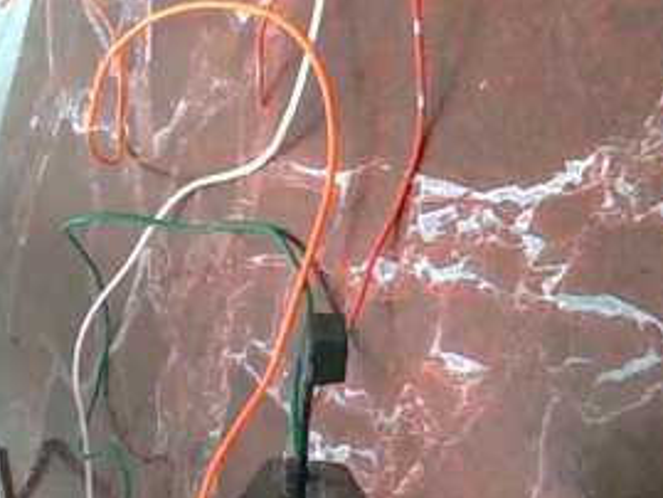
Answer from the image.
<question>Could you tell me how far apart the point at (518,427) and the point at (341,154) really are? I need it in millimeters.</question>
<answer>Roughly 89 mm.</answer>
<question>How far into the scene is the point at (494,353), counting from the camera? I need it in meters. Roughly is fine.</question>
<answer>Roughly 0.17 m.</answer>
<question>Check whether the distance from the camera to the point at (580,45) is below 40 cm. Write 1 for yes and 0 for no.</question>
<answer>1</answer>
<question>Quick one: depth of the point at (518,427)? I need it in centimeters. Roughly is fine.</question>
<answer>Roughly 16 cm.</answer>
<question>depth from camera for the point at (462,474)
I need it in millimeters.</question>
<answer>Roughly 171 mm.</answer>
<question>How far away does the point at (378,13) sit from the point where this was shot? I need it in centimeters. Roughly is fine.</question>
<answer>Roughly 22 cm.</answer>
